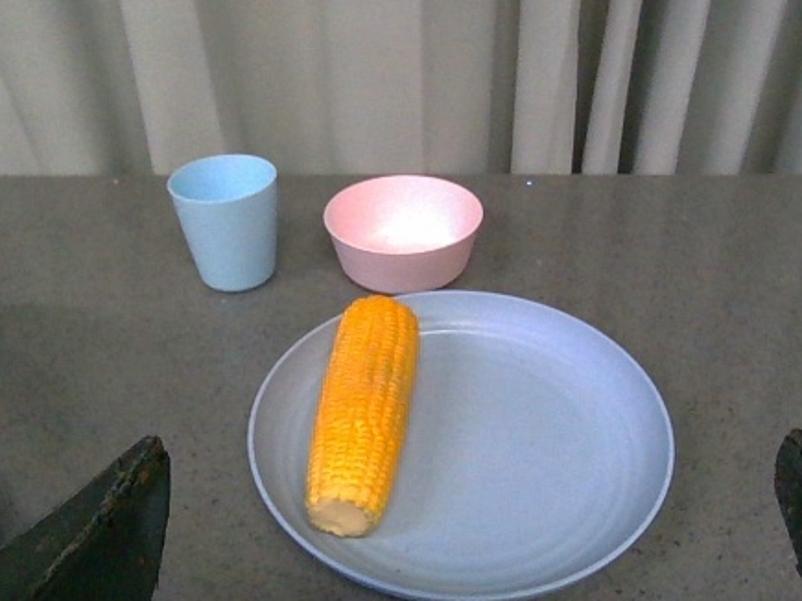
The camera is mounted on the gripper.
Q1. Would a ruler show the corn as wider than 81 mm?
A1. no

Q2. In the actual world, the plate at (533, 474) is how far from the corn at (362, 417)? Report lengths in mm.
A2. 99 mm

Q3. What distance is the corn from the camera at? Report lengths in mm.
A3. 372 mm

